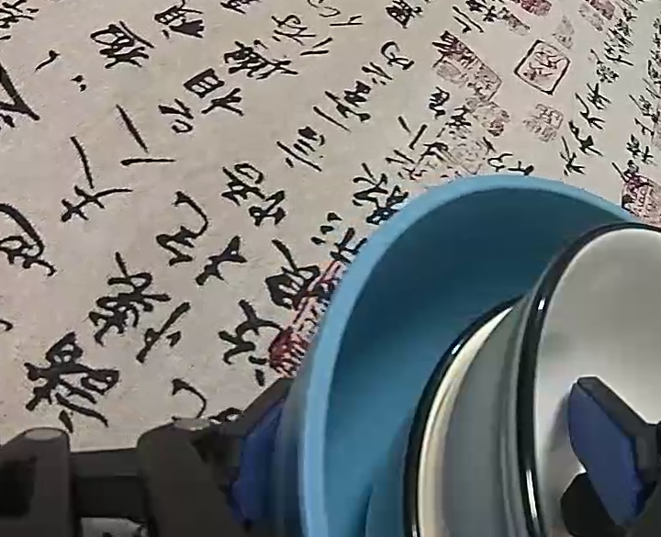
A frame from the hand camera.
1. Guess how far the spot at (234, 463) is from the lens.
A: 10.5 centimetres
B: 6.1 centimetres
A
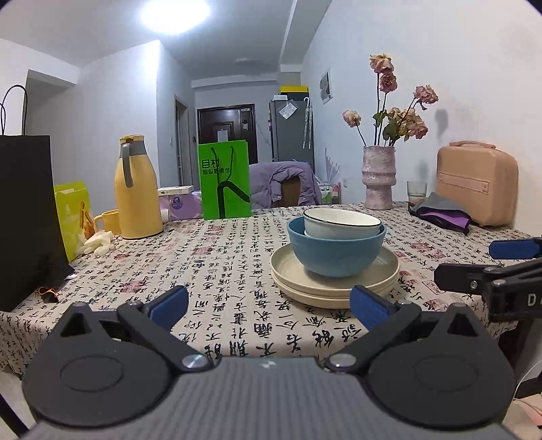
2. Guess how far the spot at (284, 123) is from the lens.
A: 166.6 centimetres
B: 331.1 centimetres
B
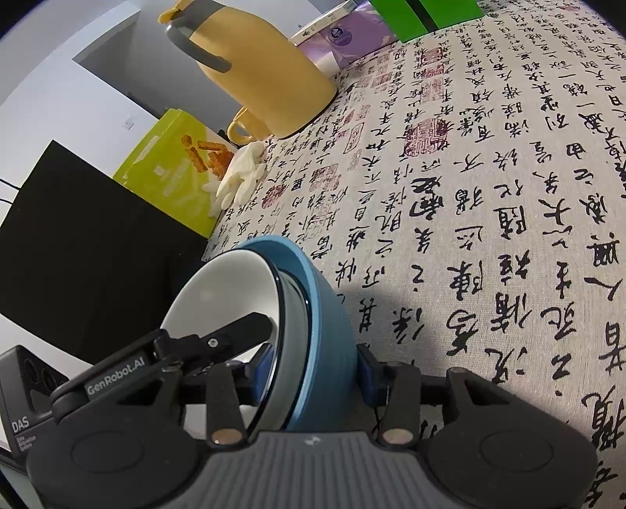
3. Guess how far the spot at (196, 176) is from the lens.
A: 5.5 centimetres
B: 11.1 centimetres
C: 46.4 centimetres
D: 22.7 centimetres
C
